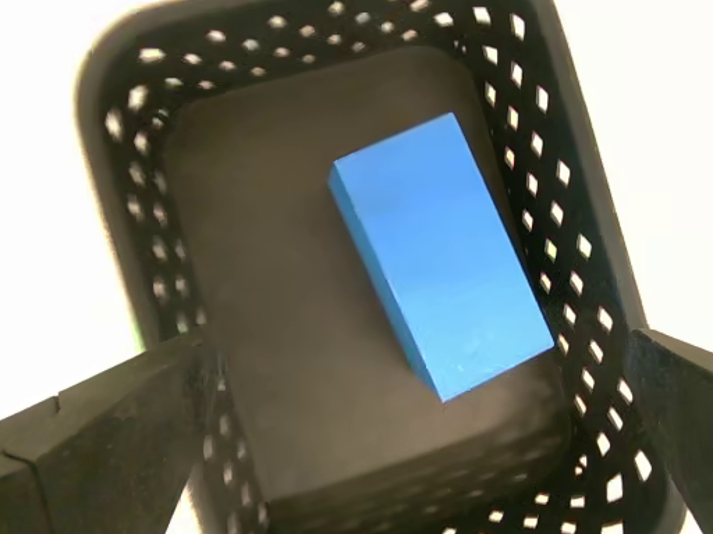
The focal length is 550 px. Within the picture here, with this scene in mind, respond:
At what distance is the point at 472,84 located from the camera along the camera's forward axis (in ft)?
0.679

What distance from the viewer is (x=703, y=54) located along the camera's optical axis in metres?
0.223

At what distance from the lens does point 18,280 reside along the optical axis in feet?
0.636

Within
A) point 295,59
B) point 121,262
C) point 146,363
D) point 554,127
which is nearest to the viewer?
point 146,363

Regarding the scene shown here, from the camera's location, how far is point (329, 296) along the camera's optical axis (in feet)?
0.665

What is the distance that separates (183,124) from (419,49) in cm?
9.2

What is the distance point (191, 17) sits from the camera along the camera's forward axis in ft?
0.486

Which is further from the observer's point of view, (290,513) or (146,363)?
(290,513)

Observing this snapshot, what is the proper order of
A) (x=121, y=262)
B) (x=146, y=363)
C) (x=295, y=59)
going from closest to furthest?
(x=146, y=363) < (x=121, y=262) < (x=295, y=59)

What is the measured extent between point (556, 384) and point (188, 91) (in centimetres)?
17.4

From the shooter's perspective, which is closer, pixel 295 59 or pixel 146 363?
pixel 146 363

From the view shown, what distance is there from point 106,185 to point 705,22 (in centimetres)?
24.1

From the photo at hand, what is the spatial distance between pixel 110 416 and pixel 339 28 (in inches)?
5.74

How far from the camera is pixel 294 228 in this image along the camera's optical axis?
0.661 feet

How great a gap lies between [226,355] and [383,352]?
5.8 centimetres

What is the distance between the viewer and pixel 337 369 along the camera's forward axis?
20.3 centimetres

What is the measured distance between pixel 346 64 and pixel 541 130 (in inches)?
3.02

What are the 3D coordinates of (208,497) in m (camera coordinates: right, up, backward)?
(-0.040, -0.063, -0.150)

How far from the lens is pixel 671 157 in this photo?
22.2 centimetres

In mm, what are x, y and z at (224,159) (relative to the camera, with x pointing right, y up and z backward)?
(-48, 39, -199)

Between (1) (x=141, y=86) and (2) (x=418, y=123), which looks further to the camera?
(2) (x=418, y=123)

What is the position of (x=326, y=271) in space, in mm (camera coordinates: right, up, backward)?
(-11, -2, -202)

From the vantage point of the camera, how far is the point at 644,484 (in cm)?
16.8
